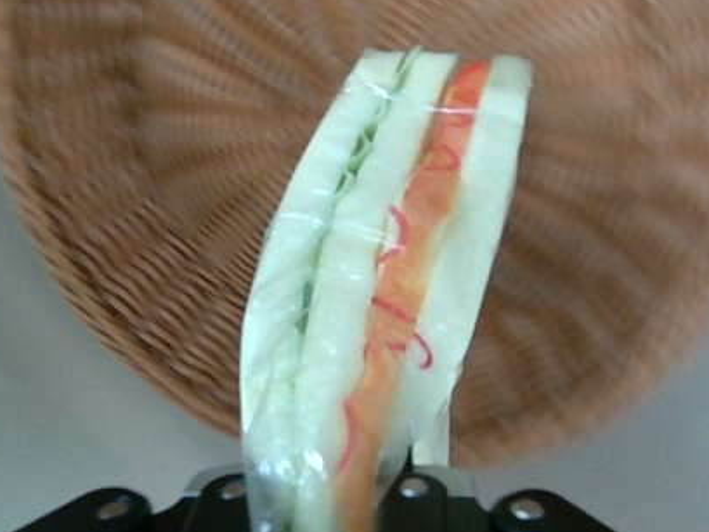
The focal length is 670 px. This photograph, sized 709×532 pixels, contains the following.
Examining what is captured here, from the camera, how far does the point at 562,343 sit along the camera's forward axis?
10.39 inches

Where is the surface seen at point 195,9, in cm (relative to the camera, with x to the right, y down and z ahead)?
(-6.6, -10.7, 27.7)

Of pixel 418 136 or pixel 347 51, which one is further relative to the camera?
pixel 347 51

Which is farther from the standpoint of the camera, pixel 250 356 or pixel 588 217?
pixel 588 217

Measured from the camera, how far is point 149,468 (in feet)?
1.283

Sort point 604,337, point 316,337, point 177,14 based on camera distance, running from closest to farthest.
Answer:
point 316,337 → point 604,337 → point 177,14

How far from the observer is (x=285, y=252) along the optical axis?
13.9cm

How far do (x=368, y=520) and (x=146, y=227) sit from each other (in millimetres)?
218

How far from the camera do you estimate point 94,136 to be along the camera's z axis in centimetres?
29.2

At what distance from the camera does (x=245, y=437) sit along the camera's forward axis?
5.05 inches

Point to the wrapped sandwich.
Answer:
(377,317)

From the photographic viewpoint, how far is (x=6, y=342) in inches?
15.34

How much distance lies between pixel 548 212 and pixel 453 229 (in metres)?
0.139

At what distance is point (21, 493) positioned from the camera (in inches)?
16.81

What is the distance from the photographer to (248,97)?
283 mm

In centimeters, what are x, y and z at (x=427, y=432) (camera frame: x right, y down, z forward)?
(1.4, 3.2, 13.1)

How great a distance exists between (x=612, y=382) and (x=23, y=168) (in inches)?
9.55

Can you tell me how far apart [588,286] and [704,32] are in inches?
4.05
